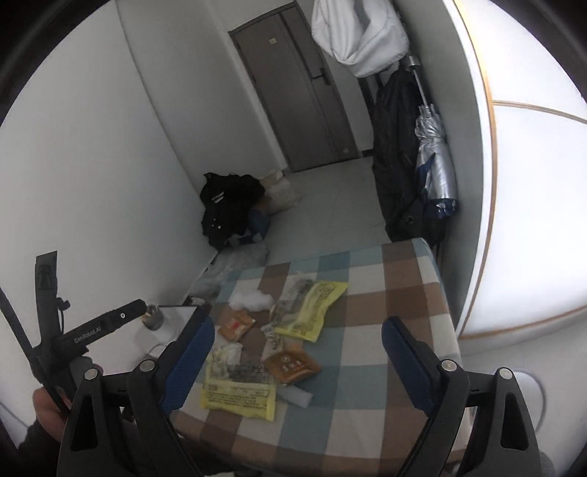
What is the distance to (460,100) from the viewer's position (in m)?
0.21

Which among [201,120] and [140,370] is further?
[201,120]

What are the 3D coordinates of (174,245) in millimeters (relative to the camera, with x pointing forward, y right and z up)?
(1169, -726, 53)

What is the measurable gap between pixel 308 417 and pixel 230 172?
1842mm

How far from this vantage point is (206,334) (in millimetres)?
97

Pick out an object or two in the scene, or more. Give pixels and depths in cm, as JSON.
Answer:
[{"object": "orange packet", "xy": [235, 325], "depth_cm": 40.1}, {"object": "large yellow wrapper", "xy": [239, 393], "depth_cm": 27.5}, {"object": "checked table", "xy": [385, 305], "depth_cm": 32.5}]

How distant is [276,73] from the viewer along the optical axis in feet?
6.10

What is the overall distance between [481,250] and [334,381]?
12.67 inches

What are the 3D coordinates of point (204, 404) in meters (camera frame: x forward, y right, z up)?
(0.277, -0.150, -0.237)

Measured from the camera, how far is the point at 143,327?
0.88 m

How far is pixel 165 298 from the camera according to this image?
107.3 cm

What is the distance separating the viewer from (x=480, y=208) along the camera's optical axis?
26.1 centimetres

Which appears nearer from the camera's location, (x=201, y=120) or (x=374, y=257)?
(x=374, y=257)

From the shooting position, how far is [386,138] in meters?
0.40

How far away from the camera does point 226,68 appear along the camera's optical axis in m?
1.66

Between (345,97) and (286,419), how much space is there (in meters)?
2.53

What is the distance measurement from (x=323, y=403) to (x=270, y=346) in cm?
13.3
